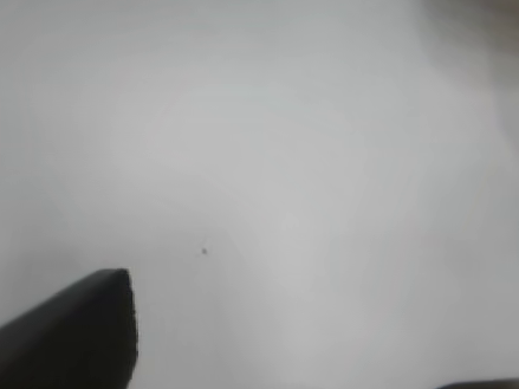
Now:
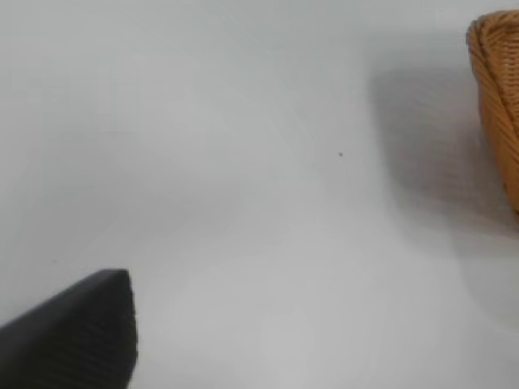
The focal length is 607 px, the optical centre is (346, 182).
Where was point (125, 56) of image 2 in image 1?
out of view
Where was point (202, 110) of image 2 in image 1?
out of view
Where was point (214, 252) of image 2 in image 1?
[205, 66]
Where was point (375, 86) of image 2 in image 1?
out of view
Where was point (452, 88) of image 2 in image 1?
out of view
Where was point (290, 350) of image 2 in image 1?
[295, 190]
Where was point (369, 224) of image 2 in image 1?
[392, 36]
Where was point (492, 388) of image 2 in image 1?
[516, 239]
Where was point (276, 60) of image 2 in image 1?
out of view
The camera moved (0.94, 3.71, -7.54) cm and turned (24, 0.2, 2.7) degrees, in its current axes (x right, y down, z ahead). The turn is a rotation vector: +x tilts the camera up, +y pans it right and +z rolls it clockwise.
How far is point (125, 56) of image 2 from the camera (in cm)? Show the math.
Same point in image 1: out of view, so can't triangulate
Estimated depth ≈ 54.1 cm
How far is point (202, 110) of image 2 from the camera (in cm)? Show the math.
Same point in image 1: out of view, so can't triangulate
Estimated depth ≈ 50.8 cm
